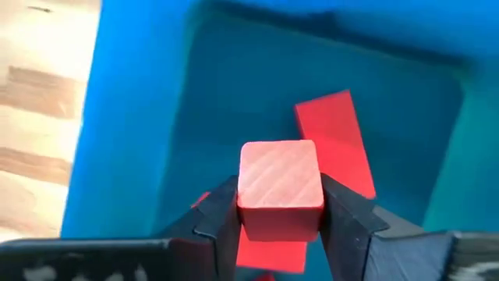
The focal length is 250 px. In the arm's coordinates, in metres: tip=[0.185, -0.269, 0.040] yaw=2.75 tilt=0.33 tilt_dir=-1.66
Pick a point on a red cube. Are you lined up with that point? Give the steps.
Red cube: at (280, 187)
Going straight down, the gripper lands at: (278, 184)
Gap right in the picture ≈ 0.001 m
Gap up in the picture ≈ 0.004 m
Picture right, in the arm's axes = (cos(yaw), sin(yaw)) = (cos(2.75), sin(2.75)) = (-0.924, 0.382)
Picture up, in the arm's axes = (-sin(yaw), cos(yaw)) = (-0.382, -0.924)
Move = gap right * picture right + gap up * picture up = 0.001 * (-0.924, 0.382) + 0.004 * (-0.382, -0.924) = (-0.002, -0.003) m
New position = tip + move = (0.185, -0.269) + (-0.002, -0.003) = (0.183, -0.272) m
Length of the move = sqrt((-0.002)^2 + (-0.003)^2) = 0.004 m
Lined up (within 0.02 m)? 0.004 < 0.02, so yes
